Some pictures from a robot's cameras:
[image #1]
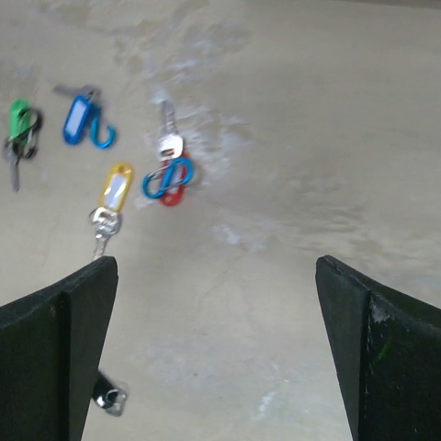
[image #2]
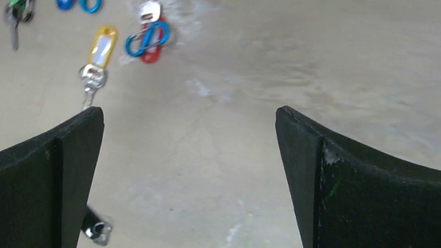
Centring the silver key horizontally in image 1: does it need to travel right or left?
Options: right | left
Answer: right
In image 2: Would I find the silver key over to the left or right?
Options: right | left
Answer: left
